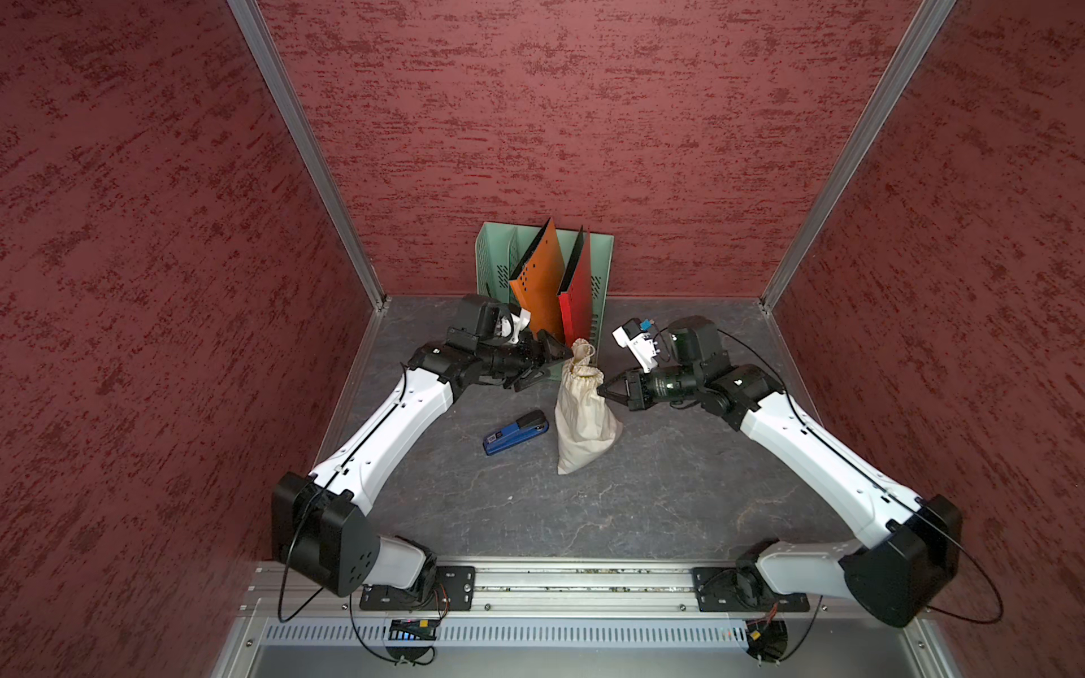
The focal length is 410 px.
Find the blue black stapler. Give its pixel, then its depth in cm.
(533, 424), 94.0 cm
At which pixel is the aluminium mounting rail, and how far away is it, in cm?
(494, 588), 77.0 cm
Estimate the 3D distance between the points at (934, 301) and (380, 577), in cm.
100.8
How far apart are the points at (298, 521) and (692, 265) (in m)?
1.075
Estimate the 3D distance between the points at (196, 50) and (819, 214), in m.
1.288
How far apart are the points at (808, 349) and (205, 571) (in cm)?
135.9
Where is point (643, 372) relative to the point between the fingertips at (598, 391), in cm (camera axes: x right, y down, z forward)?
6.5, -4.0, -7.3
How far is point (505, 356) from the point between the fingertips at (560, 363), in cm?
13.5
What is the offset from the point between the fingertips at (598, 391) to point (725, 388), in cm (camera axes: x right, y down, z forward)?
14.9, -2.9, -18.9
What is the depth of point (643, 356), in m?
0.674
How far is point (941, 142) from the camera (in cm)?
71.7
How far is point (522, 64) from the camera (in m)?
0.779
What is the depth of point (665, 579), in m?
0.777
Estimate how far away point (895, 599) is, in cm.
41.6
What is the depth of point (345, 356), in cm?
109.4
